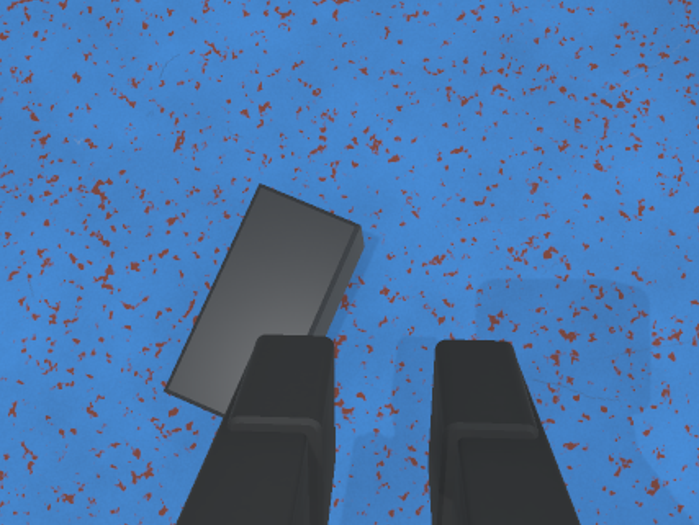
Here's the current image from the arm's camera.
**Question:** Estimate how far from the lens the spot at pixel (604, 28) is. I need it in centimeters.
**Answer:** ~23.0 centimeters

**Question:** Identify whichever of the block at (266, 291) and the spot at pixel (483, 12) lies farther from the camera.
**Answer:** The spot at pixel (483, 12)

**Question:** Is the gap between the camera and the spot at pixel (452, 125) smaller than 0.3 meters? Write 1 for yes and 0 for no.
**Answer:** 1

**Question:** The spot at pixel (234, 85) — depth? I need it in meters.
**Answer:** ~0.233 meters

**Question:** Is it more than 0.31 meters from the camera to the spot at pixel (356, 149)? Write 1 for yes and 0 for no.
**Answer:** 0

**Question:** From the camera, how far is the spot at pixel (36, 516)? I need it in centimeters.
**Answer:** ~21.5 centimeters

